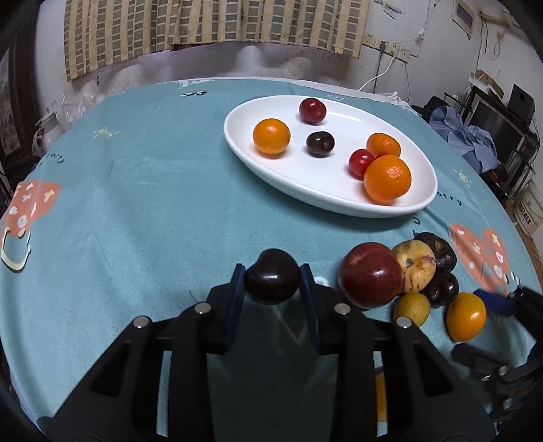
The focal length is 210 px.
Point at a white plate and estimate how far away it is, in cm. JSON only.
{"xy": [323, 183], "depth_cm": 19.0}
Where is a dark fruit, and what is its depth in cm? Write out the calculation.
Position in the image: (272, 279)
Edge pixels: (255, 300), (291, 256)
Span in pixels = √((291 − 255)² + (300 − 256)²) = 57 px
Actual span ≈ 3.1 cm
Depth = focal length × actual span ÷ span in pixels = 210 × 3.1 ÷ 57 = 11.4 cm
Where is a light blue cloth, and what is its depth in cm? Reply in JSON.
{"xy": [153, 217], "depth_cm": 14.7}
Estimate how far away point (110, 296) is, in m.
0.099
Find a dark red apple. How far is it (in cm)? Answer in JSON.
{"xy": [370, 270], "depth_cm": 10.1}
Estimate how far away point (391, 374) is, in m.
0.048
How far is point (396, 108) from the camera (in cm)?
41.5
